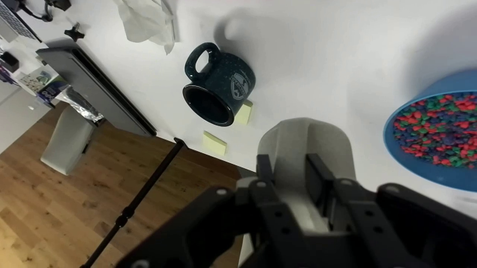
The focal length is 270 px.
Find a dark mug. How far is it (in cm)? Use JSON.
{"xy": [216, 94], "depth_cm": 43.8}
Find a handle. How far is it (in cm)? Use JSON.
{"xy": [207, 47], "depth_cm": 45.2}
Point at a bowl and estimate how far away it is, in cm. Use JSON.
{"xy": [456, 178], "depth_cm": 35.8}
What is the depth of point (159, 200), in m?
2.194
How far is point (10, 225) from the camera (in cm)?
255.2
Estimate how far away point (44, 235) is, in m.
2.395
